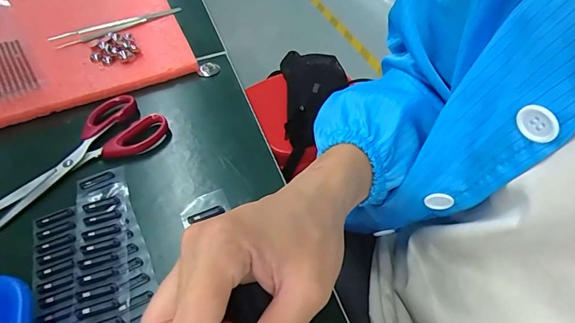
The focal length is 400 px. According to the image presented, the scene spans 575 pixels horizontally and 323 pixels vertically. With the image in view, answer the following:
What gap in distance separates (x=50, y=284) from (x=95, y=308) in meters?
0.042

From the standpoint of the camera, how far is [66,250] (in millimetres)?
287

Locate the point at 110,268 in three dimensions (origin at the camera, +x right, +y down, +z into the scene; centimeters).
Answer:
(-12.1, 7.3, 27.4)

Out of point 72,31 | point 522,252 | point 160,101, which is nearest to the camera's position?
point 522,252

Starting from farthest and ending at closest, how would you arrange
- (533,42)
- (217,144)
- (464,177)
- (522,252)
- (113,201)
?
(217,144) → (113,201) → (464,177) → (522,252) → (533,42)

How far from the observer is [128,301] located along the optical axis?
259 mm

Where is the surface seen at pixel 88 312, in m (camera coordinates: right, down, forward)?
(-0.126, 0.095, 0.253)

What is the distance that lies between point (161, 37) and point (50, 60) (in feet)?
0.405

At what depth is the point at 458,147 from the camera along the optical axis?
0.259 meters

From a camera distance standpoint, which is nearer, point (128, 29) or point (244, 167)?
point (244, 167)

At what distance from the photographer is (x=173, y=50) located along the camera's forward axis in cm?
43.4

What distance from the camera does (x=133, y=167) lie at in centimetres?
34.2

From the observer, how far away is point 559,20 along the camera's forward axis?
0.178 meters

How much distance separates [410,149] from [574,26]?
13.7cm

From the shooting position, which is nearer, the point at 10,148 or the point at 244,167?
the point at 244,167

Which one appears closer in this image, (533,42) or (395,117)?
(533,42)

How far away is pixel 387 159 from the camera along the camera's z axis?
292 mm

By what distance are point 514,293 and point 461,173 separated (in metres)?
0.079

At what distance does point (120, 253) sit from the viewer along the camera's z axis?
0.282m

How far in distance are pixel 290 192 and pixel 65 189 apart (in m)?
0.203

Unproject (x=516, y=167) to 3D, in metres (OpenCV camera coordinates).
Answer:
(0.125, 0.003, 0.222)

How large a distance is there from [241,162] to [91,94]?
18.4 centimetres

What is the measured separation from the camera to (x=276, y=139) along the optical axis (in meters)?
0.793
